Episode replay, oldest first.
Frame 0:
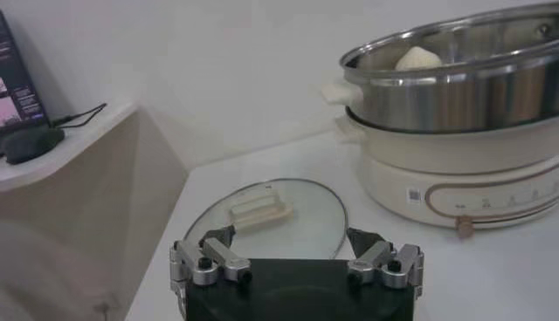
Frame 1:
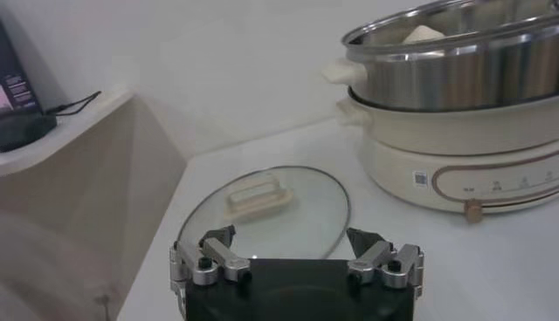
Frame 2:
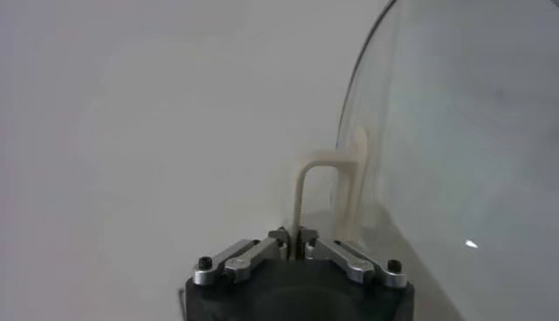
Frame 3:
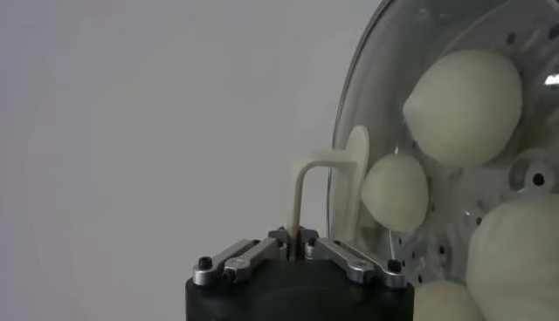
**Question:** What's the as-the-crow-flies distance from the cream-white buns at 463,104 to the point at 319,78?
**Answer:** That's roughly 30.4 cm.

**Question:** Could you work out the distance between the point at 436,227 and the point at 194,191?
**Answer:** 36.4 cm

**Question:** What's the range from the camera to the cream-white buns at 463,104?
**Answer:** Somewhere near 18.2 cm.

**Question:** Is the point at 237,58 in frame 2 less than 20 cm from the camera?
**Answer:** nope

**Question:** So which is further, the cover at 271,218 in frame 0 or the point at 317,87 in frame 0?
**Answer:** The more distant is the point at 317,87 in frame 0.

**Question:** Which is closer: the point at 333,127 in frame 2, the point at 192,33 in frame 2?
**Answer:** The point at 192,33 in frame 2, I think.

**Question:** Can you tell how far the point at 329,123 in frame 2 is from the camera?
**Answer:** It's roughly 56.4 cm from the lens.

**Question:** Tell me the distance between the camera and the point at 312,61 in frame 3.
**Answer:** Roughly 45.7 cm from the viewpoint.

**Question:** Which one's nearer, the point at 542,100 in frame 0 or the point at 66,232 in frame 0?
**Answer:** Closer: the point at 542,100 in frame 0

